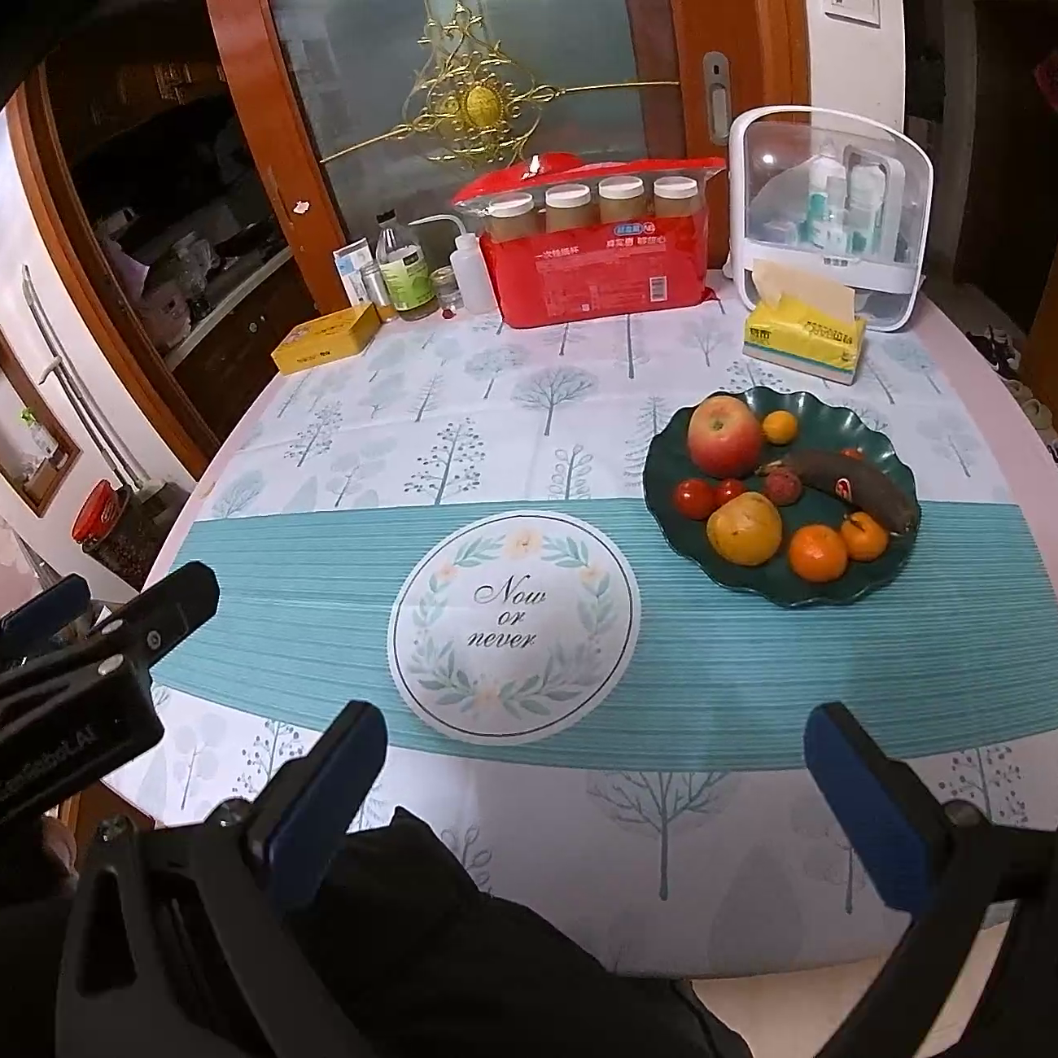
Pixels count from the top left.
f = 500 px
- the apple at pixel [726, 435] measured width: 6.3 cm.
